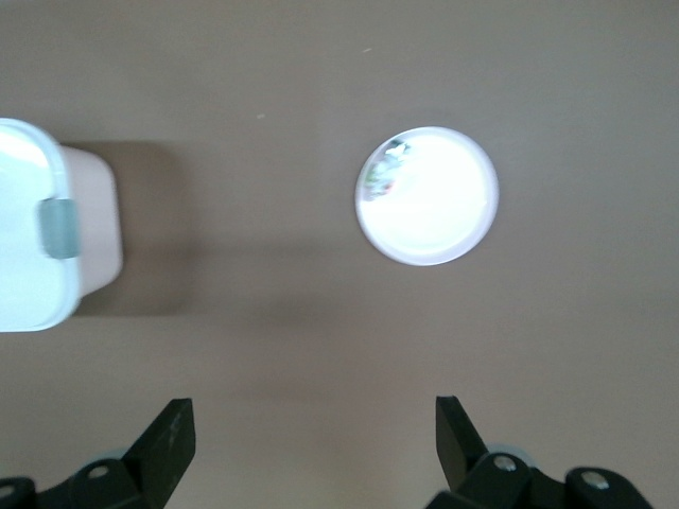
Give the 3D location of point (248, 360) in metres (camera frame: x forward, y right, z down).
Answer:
(0.621, -0.141, 0.157)

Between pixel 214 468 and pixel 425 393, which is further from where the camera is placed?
pixel 214 468

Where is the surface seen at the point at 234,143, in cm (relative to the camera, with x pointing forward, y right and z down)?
(57.5, -15.0, -15.8)

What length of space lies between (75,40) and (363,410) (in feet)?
2.21

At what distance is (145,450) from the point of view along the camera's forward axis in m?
0.11

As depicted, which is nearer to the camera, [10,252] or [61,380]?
[10,252]

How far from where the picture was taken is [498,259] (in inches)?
22.62

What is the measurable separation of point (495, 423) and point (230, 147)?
55.9 centimetres

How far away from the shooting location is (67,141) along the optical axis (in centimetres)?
59.0

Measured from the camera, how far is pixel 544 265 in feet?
1.87

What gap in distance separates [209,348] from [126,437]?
8.31 inches

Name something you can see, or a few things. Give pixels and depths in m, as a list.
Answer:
- box (44, 227): 0.446 m
- pink plate (425, 196): 0.569 m

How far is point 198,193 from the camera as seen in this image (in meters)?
0.59

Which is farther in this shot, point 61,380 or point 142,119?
point 61,380

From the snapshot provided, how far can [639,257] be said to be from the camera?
561mm

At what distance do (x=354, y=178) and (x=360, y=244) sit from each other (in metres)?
0.09

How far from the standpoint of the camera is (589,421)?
1.968 feet

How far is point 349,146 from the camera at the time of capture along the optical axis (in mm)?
566
